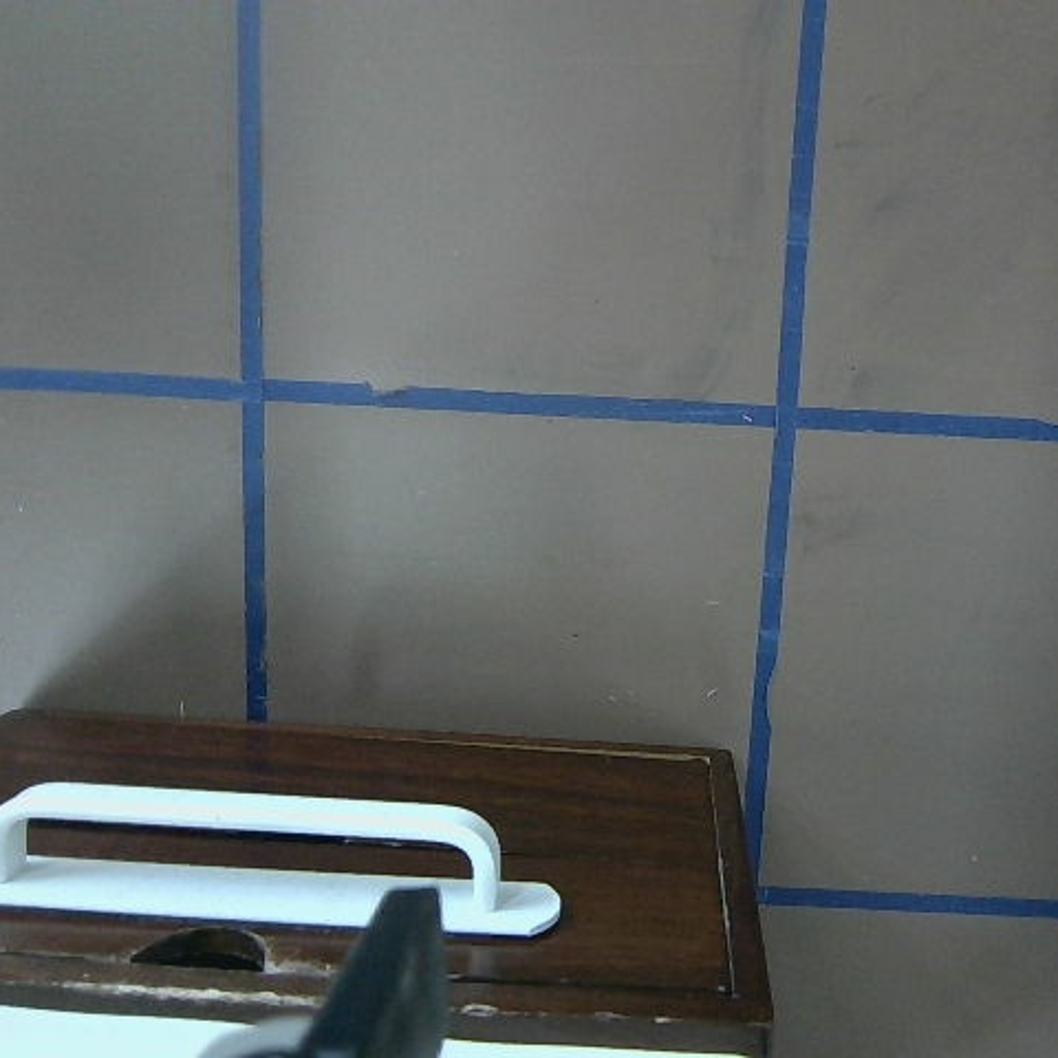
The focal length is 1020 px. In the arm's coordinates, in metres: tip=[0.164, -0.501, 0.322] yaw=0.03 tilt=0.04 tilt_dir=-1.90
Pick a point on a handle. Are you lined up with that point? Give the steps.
Handle: pixel (250, 810)
Going straight down, the gripper lands at: (706, 566)
Offset right in the image ≈ -0.151 m
Offset up in the image ≈ -0.051 m
Image right, in the arm's axes = (cos(yaw), sin(yaw)) = (cos(0.03), sin(0.03)) = (1.000, 0.030)
Image up, in the arm's axes = (-sin(yaw), cos(yaw)) = (-0.030, 1.000)
Move = offset right · image right + offset up · image up = -0.151 · (1.000, 0.030) + (-0.051) · (-0.030, 1.000) = (-0.149, -0.056) m
Goal = tip + move = (0.164, -0.501) + (-0.149, -0.056) = (0.015, -0.557) m
Length of the move = √((-0.149)² + (-0.056)²) = 0.159 m
Lined up (within 0.02 m)? 0.159 ≥ 0.02, so no
